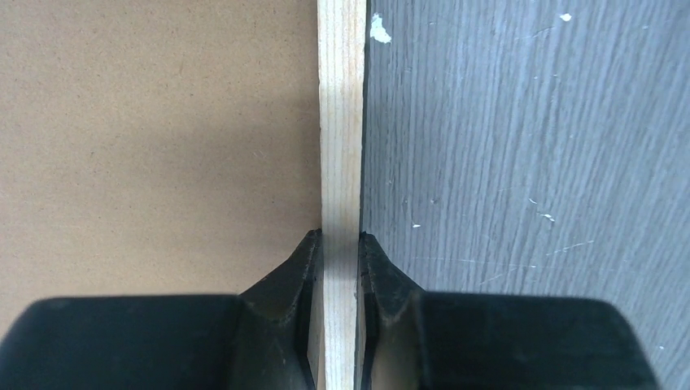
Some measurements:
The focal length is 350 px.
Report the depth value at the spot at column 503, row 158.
0.141 metres
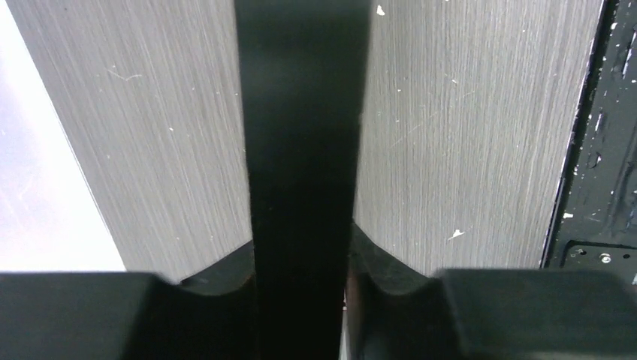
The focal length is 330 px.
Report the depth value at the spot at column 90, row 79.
0.463 metres
